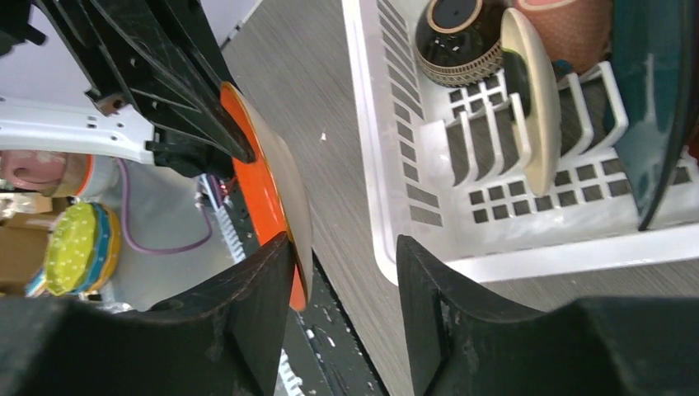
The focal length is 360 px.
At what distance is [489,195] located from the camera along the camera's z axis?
37.0 centimetres

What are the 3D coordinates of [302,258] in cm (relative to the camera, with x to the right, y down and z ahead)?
(-1.9, 2.4, 14.3)

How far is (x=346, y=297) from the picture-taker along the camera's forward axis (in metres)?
0.445

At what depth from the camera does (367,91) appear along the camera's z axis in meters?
0.304

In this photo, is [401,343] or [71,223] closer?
[401,343]

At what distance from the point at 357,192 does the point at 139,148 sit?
0.927 ft

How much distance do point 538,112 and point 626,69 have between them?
0.114 metres

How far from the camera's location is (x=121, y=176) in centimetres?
79.4

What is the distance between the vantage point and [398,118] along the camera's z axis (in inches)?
13.15

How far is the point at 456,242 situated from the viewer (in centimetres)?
37.0

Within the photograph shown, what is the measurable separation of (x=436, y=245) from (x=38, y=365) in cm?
32.3

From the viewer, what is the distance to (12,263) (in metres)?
1.571

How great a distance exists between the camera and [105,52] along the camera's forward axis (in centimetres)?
18.6

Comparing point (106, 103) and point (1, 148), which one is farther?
point (1, 148)

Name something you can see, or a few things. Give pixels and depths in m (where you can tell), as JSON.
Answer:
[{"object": "brown bowl", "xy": [457, 37], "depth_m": 0.351}, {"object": "cream saucer", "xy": [531, 108]}, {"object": "dark teal plate", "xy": [651, 99], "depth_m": 0.242}]

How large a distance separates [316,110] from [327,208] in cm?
14.9

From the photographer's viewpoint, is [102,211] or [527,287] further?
[102,211]

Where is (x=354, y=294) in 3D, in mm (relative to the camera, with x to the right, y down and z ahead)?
(4, 117, 441)
